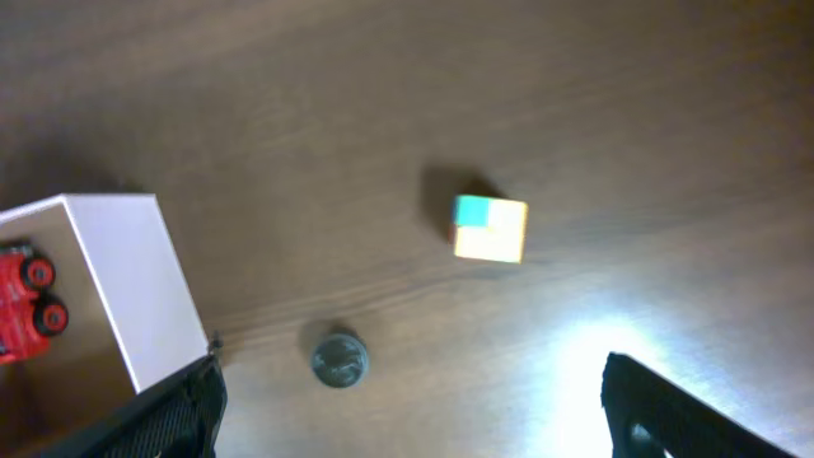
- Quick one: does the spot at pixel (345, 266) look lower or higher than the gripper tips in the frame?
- Higher
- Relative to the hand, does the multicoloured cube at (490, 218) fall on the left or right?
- Right
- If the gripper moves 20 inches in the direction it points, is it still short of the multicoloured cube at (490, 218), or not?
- No
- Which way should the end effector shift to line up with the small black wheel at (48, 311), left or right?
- Left
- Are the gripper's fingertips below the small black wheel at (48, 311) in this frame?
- Yes
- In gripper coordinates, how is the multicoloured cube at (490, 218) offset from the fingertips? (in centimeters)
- Right 6.9 centimeters; down 6.1 centimeters; forward 23.7 centimeters
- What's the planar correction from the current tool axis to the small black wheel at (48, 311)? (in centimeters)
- Left 32.6 centimeters; down 15.4 centimeters
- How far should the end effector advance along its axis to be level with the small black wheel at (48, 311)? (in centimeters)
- Approximately 23.4 centimeters
